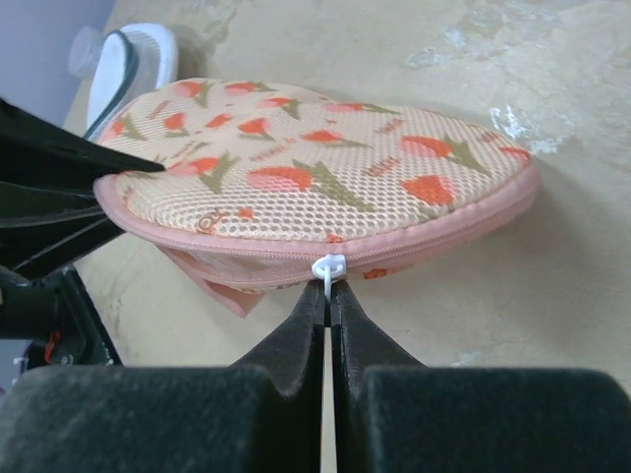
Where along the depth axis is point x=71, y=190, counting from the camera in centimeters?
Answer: I'd estimate 20.7cm.
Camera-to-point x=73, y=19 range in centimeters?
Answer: 64.1cm from the camera.
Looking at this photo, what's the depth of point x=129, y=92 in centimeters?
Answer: Looks like 41.2cm.
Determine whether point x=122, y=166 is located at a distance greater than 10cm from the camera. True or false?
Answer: true
